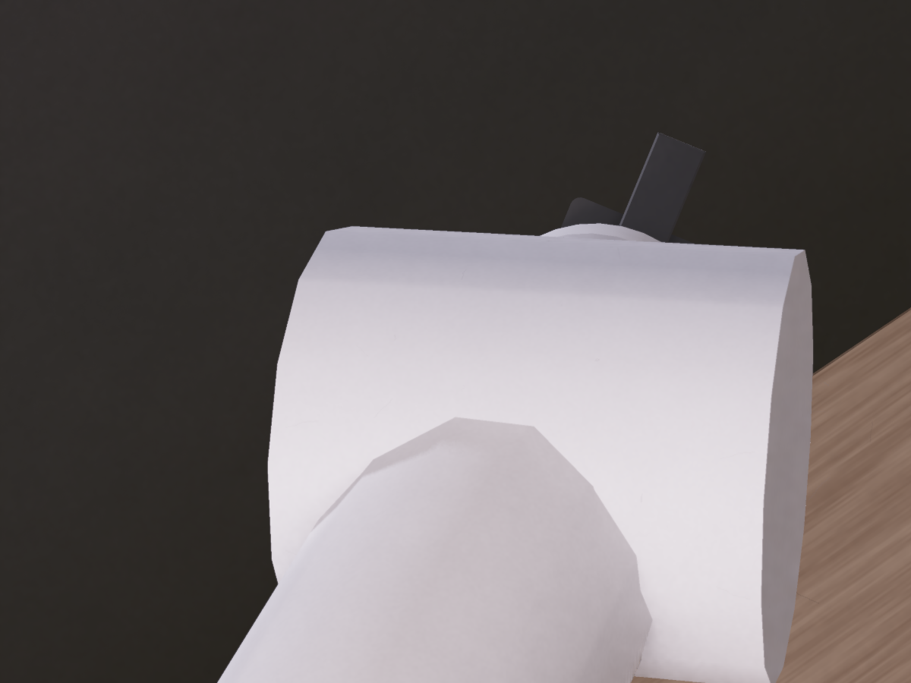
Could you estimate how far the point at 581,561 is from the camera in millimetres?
381

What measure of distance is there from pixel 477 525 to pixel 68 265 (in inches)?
29.08

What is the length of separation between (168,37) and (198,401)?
0.24m

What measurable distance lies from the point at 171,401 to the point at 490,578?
0.84 m

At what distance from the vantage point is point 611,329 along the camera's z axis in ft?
1.30

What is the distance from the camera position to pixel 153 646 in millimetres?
1333

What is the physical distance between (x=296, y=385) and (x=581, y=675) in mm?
67

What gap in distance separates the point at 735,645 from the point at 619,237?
170mm

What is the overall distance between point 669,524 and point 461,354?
4.3cm

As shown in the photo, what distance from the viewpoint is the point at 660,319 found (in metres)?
0.40

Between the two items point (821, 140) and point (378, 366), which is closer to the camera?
point (378, 366)

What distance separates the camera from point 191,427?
1222mm

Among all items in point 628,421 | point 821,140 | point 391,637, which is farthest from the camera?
point 821,140

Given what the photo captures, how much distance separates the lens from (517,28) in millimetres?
1159

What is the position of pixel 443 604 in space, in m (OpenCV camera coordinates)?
(-0.002, 0.038, 0.365)

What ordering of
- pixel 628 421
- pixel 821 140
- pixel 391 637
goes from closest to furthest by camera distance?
pixel 391 637, pixel 628 421, pixel 821 140

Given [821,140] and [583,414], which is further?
[821,140]

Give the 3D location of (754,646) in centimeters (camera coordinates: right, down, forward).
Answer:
(4.7, 4.8, 39.6)

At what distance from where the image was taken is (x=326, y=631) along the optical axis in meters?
0.36

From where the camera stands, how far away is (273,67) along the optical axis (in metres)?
1.08

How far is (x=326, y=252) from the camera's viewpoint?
41.8 centimetres

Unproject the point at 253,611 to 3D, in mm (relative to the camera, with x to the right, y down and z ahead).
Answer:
(-110, 148, 1367)

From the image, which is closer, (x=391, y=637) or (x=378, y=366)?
(x=391, y=637)
